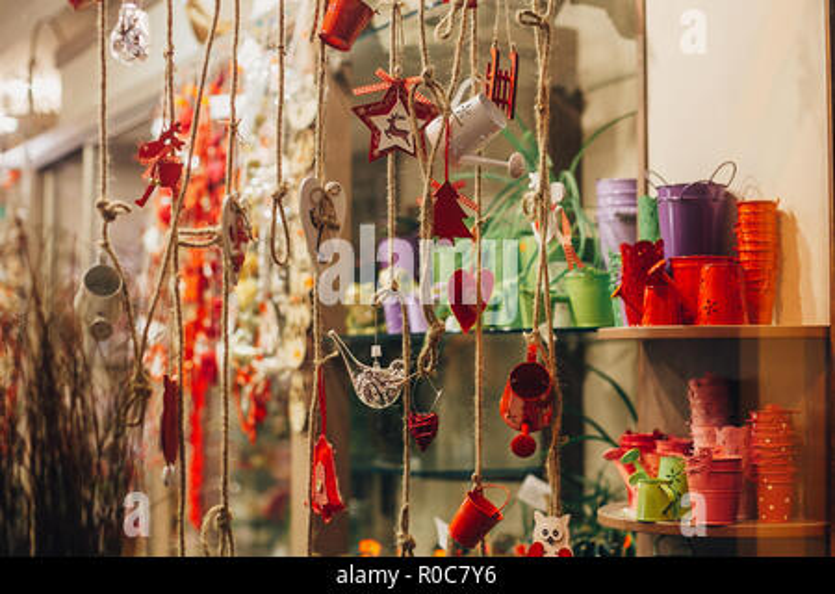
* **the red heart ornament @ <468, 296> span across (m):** 0.04
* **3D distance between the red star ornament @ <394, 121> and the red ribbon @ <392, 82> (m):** 0.04
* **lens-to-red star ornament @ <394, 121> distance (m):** 1.52
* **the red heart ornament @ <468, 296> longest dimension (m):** 0.06
